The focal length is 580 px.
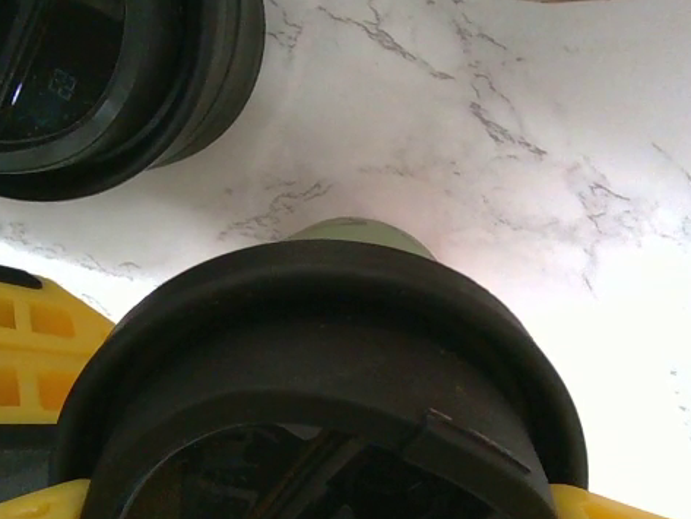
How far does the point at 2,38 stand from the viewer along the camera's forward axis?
0.351 feet

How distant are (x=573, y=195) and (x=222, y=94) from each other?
12.0 centimetres

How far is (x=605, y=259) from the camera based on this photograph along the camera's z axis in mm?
202

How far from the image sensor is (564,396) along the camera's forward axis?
0.283 ft

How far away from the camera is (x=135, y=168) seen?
0.422 ft

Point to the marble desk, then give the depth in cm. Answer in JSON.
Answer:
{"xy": [606, 231], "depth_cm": 20.0}

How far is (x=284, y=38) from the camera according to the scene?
7.35 inches

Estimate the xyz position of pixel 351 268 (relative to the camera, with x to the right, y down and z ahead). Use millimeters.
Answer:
(1, 1, 77)

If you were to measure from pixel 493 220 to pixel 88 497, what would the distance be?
15.9 cm

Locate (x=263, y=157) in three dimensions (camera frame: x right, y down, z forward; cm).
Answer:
(-2.8, -3.4, 19.6)

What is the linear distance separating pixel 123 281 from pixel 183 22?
117 millimetres

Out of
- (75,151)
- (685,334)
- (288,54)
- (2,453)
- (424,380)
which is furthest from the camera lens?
(685,334)

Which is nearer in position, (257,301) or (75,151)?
(257,301)

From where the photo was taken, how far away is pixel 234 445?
0.236ft

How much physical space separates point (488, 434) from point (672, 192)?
6.34 inches

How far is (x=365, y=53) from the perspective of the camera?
0.187 m

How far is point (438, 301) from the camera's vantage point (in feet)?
0.258

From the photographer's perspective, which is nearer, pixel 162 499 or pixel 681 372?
pixel 162 499
